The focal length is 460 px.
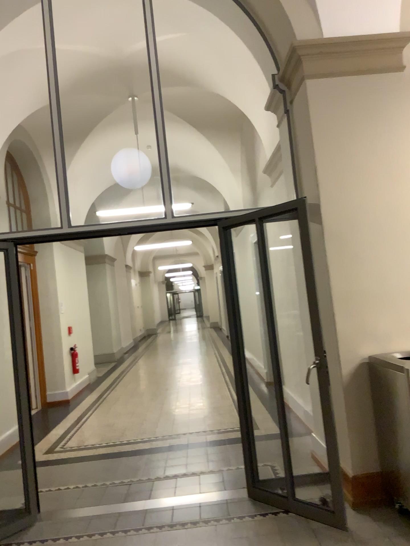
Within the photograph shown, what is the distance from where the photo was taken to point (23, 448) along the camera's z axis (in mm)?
3439

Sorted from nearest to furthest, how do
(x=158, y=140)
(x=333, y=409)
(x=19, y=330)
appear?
(x=333, y=409) < (x=19, y=330) < (x=158, y=140)

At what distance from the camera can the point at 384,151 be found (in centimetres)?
327

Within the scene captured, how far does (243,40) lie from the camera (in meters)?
4.15

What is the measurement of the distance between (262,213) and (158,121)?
125 centimetres

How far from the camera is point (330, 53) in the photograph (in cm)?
327

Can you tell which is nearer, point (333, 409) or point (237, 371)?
point (333, 409)

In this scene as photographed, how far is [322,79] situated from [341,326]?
178cm

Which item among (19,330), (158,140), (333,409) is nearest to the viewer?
(333,409)

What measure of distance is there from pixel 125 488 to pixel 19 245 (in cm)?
216

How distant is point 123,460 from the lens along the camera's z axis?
4387 mm

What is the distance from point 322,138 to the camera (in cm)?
327

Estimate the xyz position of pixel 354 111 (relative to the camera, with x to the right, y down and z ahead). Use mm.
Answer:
(1084, -1126, 3285)

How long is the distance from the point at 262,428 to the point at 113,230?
2.48m

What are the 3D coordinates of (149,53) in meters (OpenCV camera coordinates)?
(-0.45, -1.77, 3.77)

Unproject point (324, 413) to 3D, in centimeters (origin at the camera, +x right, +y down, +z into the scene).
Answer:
(77, 93, 290)

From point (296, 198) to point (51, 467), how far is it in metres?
3.43

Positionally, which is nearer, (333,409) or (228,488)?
(333,409)

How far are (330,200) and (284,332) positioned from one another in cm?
140

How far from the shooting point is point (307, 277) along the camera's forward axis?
9.58ft

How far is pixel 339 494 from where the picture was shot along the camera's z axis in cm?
295

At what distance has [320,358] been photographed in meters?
2.84

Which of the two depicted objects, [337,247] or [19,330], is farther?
[19,330]
